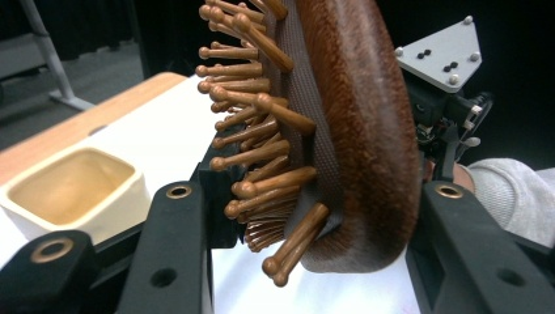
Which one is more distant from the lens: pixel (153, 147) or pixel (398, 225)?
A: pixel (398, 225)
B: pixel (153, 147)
B
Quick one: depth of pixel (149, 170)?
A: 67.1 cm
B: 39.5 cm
B
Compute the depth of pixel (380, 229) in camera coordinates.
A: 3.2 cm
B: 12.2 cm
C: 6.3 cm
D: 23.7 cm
C
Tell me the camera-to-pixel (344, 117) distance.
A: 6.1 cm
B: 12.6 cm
A
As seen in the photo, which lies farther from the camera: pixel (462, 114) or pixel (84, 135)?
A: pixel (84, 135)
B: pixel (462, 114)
A
